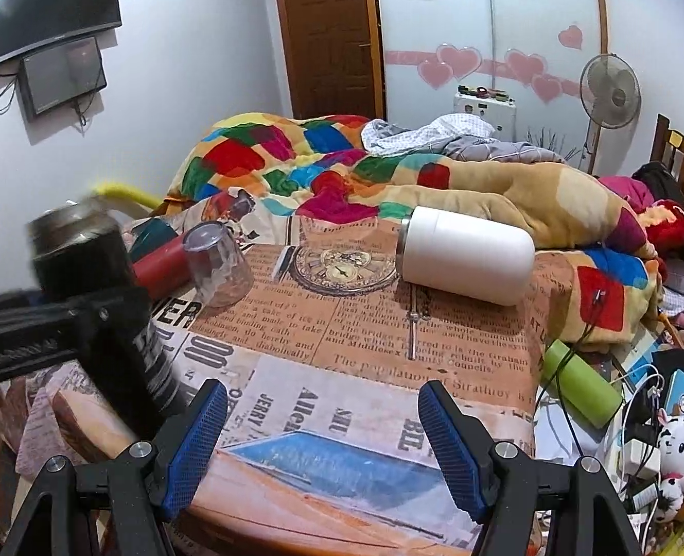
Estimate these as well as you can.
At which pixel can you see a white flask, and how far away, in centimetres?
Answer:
466,262, 29.0 centimetres
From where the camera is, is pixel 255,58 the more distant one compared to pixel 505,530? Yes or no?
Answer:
yes
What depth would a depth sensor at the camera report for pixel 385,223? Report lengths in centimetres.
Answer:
approx. 57.6 centimetres
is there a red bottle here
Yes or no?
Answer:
yes
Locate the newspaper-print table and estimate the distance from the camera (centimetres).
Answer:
355,377, 27.7 centimetres
